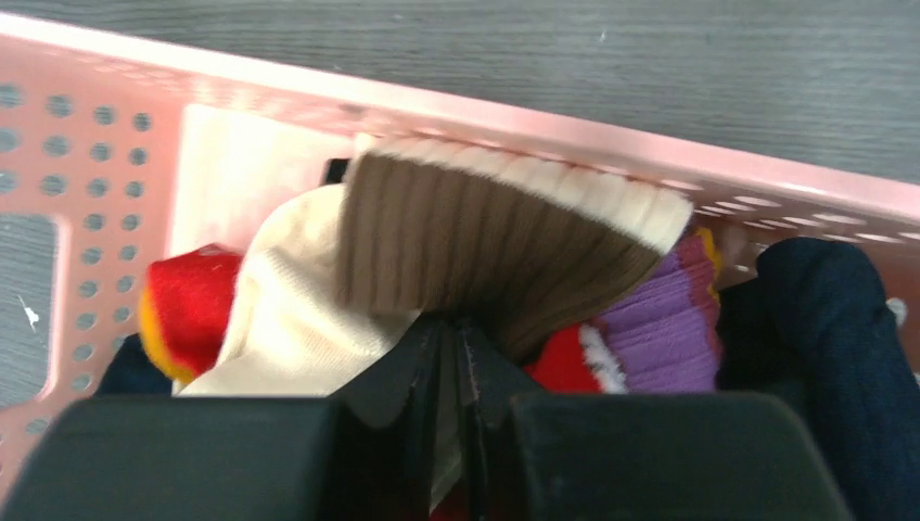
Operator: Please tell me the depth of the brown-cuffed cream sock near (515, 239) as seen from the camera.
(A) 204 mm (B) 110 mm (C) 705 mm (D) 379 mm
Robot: (B)
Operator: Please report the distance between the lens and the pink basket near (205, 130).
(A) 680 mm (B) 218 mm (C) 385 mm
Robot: (B)
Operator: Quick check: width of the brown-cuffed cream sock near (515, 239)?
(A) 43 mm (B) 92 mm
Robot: (A)
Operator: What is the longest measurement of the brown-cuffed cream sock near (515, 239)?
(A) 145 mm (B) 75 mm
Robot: (B)
